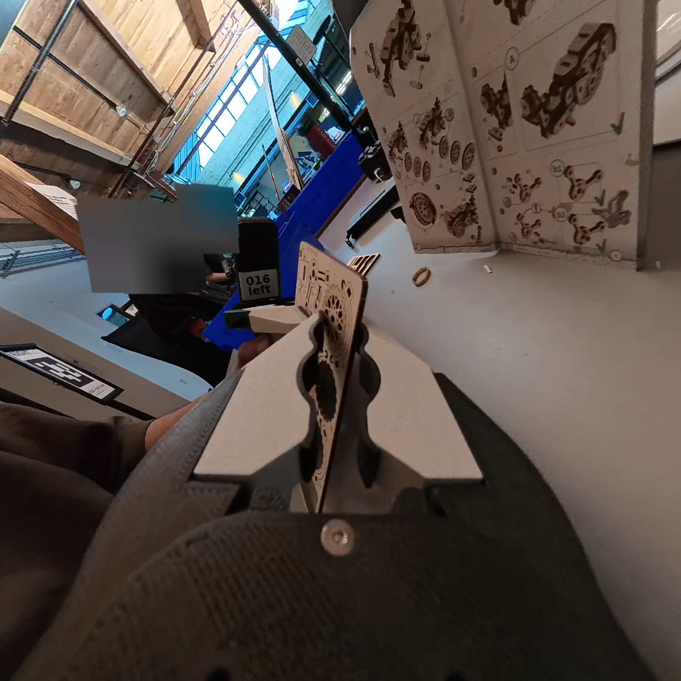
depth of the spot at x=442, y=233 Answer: ~23.5 centimeters
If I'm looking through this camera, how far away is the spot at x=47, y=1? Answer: ~258.0 centimeters
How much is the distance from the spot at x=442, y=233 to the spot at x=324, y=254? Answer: ~13.3 centimeters
